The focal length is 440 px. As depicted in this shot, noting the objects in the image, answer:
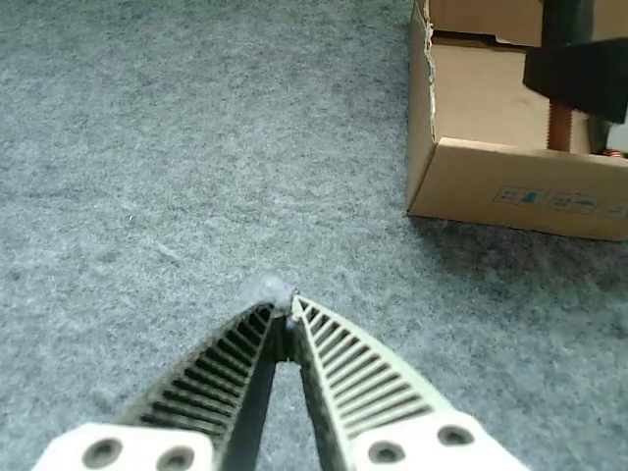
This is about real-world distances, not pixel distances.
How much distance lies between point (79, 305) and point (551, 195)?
0.652ft

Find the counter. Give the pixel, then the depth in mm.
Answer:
(148, 147), 227 mm

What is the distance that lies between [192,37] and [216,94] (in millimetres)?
52

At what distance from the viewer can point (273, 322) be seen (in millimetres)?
119

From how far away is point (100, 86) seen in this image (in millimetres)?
248

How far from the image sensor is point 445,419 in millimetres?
78

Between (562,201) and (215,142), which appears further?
(215,142)

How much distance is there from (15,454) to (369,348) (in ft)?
0.462

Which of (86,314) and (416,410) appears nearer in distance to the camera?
(416,410)

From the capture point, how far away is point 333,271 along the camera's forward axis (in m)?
0.194

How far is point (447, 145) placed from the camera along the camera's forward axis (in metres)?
0.165

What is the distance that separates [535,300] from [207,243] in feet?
0.477

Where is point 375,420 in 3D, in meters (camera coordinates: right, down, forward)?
(0.011, 0.034, 0.083)

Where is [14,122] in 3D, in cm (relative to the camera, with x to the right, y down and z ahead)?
(-15.9, -6.0, 23.4)

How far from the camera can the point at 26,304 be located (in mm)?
184

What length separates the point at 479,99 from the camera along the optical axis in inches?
9.71

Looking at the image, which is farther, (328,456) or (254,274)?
(254,274)

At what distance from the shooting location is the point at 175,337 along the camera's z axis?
7.03 inches
